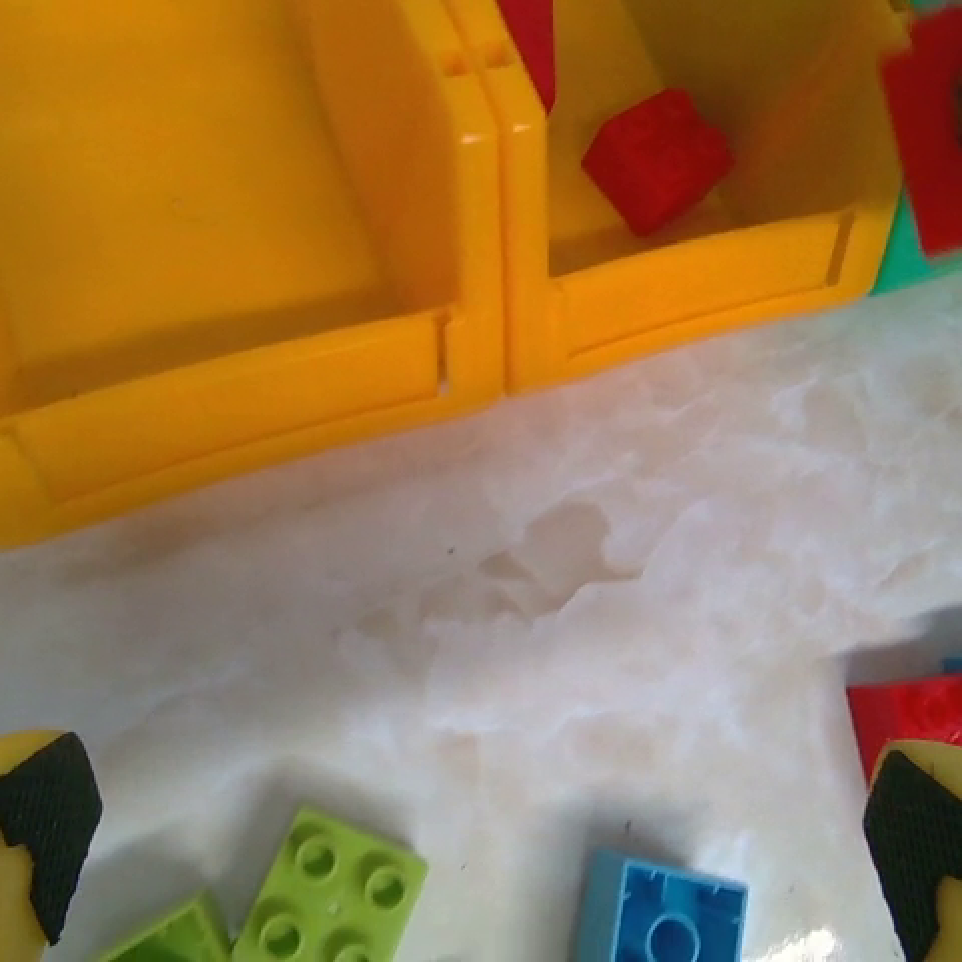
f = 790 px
I want to know the distance between the gripper fingertips and the blue brick near (656, 912). Use metres. Tell me briefly.
Straight-line range from the fingertips to the blue brick near (656, 912): 0.11 metres.

To grab the green brick near (331, 882), do I steer left or right? Tell me briefly.
From the hand's current position, the green brick near (331, 882) is to the left.

I need the approach-axis distance from the fingertips to the green brick near (331, 882). Use metres. Tell me briefly.
The approach-axis offset between the TCP and the green brick near (331, 882) is 0.04 metres.

